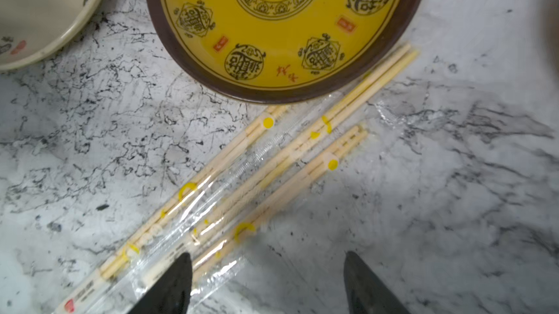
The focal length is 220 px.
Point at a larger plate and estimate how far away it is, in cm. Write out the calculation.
Pixel: (275, 27)
Edge pixels: (156, 29), (405, 29)
Apparent size = 405 - 156 = 249 px
Actual size ≈ 13.2 cm
Distance from the camera = focal length * actual size / apparent size = 220 * 13.2 / 249 = 11.7 cm
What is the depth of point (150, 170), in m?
0.138
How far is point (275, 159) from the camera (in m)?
0.126
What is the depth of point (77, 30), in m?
0.134
